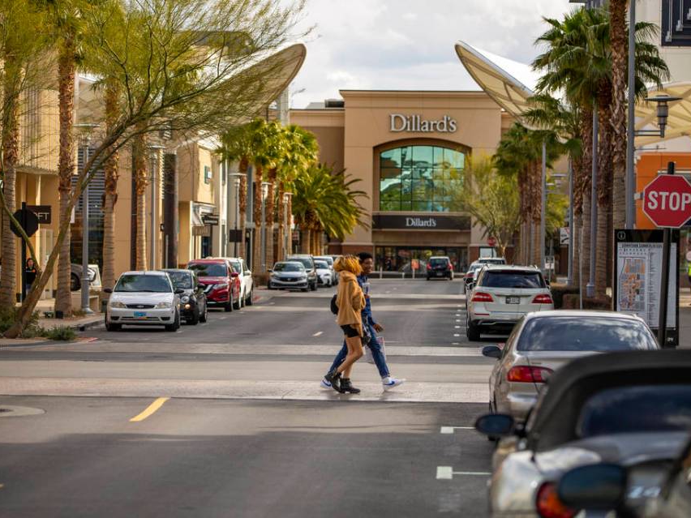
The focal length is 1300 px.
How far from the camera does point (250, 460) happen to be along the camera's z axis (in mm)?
12460

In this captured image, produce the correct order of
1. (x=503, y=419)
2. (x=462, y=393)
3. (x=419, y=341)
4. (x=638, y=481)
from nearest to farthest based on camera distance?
1. (x=638, y=481)
2. (x=503, y=419)
3. (x=462, y=393)
4. (x=419, y=341)

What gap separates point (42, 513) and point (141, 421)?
5.62 m

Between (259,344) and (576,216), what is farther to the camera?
(576,216)

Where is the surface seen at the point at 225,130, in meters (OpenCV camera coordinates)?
(-2.72, -2.91, 29.36)

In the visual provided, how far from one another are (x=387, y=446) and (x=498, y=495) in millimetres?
7563

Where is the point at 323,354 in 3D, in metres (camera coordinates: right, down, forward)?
(-0.46, 1.97, 26.80)

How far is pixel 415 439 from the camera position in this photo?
14058 mm

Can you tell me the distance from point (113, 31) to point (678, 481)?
25.5m

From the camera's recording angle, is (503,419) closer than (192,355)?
Yes

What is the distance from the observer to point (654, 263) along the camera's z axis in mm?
23322

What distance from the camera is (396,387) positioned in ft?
64.3

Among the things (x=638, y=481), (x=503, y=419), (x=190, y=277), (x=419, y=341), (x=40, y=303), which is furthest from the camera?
(x=40, y=303)

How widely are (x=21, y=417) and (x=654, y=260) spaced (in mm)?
12433

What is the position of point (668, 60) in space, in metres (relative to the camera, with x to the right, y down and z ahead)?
(18.61, -11.44, 74.75)

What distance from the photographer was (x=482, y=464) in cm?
1245

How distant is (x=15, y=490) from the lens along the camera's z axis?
10675 millimetres

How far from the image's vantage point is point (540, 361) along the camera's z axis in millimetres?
12573

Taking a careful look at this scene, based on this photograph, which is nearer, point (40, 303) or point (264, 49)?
point (264, 49)

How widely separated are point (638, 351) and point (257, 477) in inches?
227

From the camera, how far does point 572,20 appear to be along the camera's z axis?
4545 cm

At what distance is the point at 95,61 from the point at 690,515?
2742cm

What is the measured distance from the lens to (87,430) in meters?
14.5
